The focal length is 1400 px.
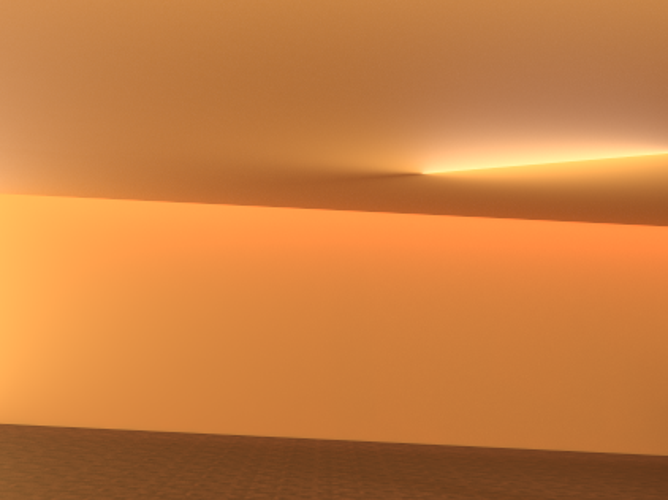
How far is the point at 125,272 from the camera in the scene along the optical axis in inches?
422

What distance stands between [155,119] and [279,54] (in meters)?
1.70

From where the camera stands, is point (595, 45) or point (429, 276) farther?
point (429, 276)

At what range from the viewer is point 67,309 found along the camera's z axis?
421 inches

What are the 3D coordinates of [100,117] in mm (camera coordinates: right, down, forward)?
(-1047, -590, 6344)

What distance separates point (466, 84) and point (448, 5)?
118cm

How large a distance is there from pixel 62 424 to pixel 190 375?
105cm

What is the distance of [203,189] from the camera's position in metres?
9.27

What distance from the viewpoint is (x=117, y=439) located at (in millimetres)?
9726

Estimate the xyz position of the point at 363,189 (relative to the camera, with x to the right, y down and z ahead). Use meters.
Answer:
(0.18, -0.38, 8.79)

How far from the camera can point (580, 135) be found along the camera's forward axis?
616cm

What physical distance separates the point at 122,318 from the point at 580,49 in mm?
6817

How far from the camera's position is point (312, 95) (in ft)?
18.0

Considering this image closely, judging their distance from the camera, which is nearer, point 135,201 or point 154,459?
point 154,459

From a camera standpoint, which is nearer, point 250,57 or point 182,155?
point 250,57

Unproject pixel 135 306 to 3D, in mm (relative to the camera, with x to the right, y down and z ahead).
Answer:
(-1517, 431, 10713)

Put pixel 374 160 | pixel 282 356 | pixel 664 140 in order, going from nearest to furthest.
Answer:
pixel 664 140, pixel 374 160, pixel 282 356

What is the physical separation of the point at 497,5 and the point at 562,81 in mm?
1107

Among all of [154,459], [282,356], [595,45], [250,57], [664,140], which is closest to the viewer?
[595,45]

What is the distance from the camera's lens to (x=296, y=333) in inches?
421

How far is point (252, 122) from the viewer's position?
626cm

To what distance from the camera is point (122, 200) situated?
10.8 m

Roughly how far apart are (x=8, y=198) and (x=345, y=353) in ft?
9.29
